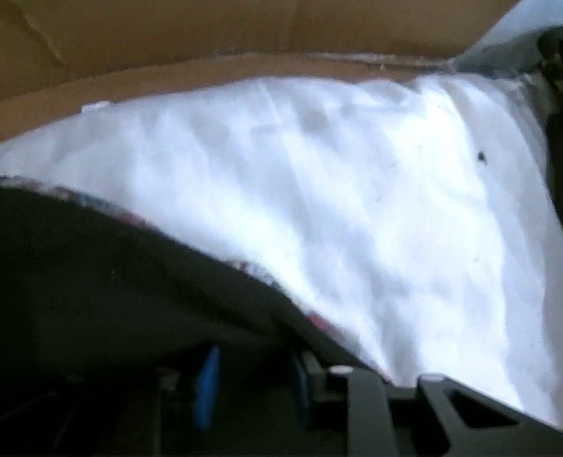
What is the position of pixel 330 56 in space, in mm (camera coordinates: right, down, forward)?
(28, -97, 221)

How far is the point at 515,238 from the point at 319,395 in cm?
17.3

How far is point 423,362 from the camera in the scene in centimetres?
17.7

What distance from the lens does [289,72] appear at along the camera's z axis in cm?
21.8

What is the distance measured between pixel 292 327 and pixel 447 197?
122 millimetres

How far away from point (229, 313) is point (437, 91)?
0.177 meters

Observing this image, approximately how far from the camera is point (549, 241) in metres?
0.214

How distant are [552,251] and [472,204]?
0.064m

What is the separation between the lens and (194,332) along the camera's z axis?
4.96 inches

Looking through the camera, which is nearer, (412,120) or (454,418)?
(454,418)

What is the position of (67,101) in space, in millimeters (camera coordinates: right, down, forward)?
(-113, -70, 198)

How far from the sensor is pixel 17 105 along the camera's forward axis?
0.630ft

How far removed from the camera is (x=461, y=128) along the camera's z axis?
22.0cm

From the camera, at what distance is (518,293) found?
20.4 centimetres

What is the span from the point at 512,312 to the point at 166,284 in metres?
0.180

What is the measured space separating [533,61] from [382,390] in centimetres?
27.6

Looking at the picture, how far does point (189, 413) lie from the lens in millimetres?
87

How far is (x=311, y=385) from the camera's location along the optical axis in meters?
0.102

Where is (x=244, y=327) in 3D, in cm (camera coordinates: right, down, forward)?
(-1.2, 3.2, 13.3)

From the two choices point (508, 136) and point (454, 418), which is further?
point (508, 136)
